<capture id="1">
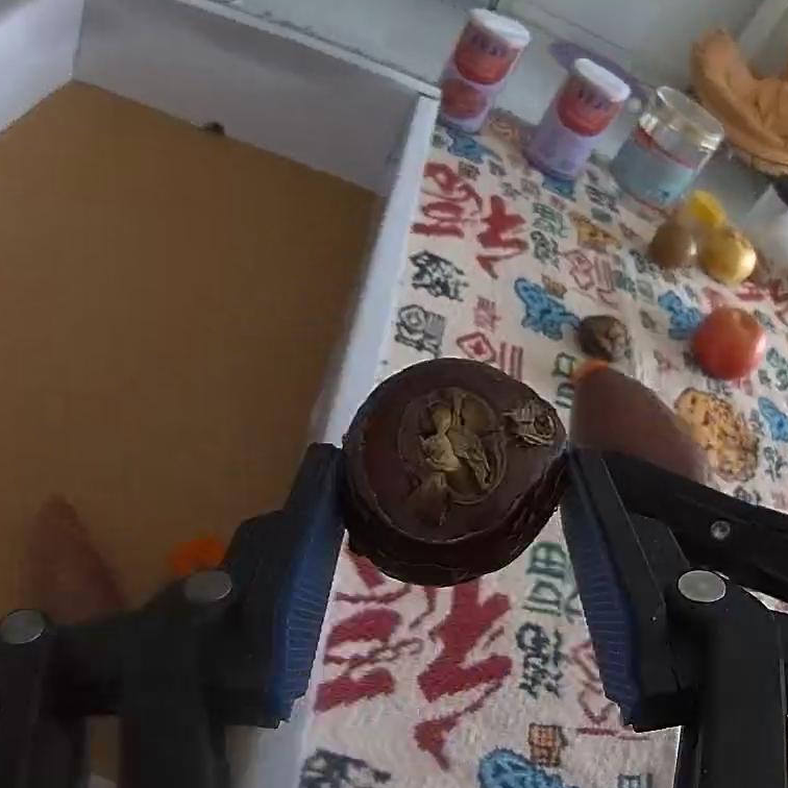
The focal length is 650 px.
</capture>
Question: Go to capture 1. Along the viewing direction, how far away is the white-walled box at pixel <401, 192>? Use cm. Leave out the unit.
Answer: 36.5

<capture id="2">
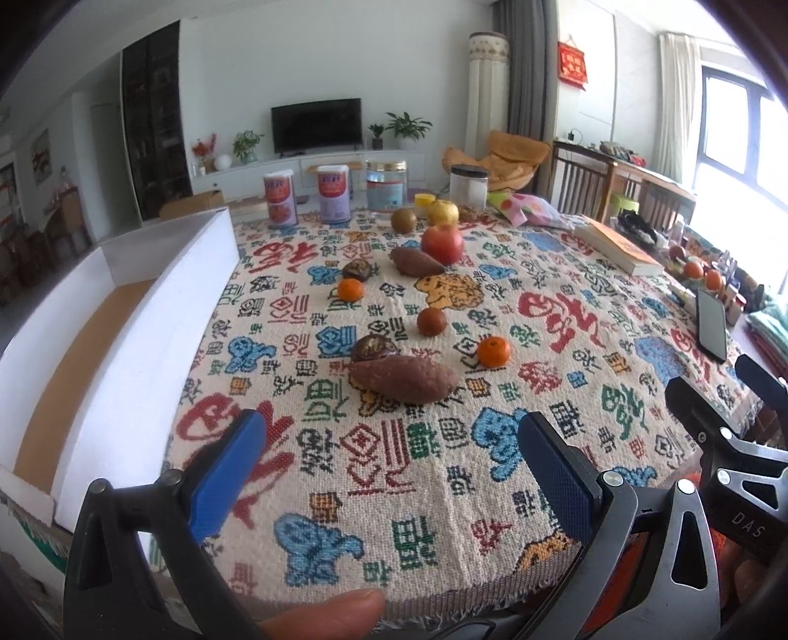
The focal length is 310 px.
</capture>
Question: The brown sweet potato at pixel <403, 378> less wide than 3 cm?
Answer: no

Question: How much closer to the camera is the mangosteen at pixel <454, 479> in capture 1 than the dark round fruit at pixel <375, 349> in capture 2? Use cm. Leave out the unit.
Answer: 17.1

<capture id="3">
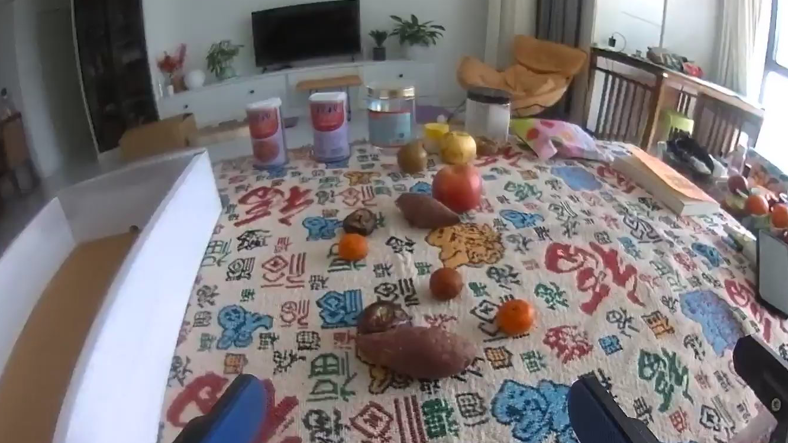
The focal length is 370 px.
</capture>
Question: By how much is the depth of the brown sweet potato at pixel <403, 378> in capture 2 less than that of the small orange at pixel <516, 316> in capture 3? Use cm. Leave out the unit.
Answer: 6.6

